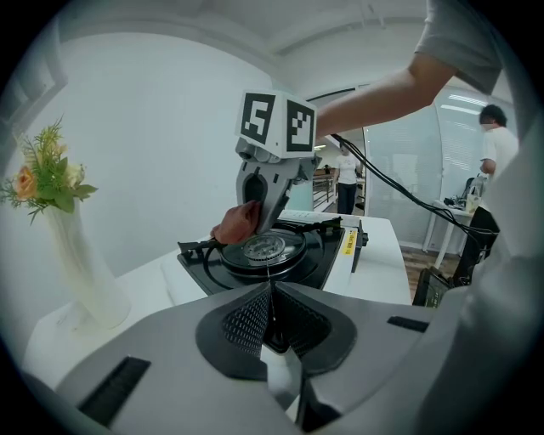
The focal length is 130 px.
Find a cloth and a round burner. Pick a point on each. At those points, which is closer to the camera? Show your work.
Cloth: at (236, 225), depth ≈ 15.9 cm
Round burner: at (264, 249), depth ≈ 18.2 cm
Compare the depths: 15.9 < 18.2
Closer to the camera: cloth
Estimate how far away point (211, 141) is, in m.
0.78
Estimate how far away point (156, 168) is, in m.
0.56
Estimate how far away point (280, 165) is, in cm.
15.6
